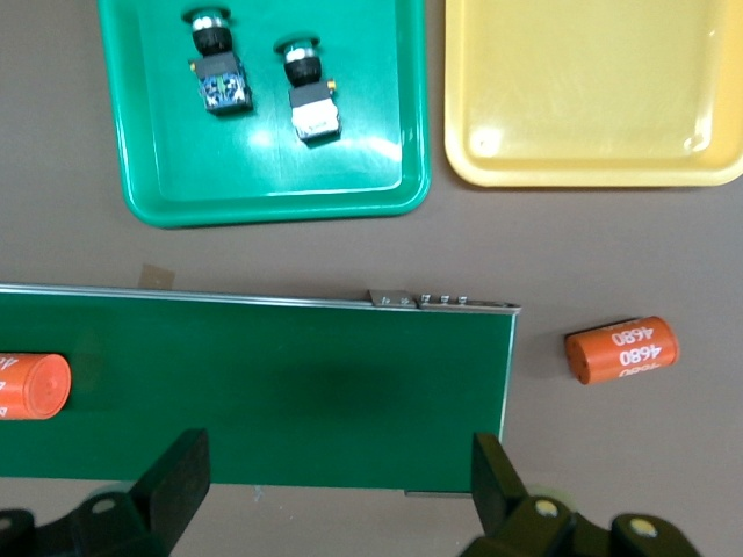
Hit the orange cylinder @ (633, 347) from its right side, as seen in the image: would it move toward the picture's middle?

Yes.

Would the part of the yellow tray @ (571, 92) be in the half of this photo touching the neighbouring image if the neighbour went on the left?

No.

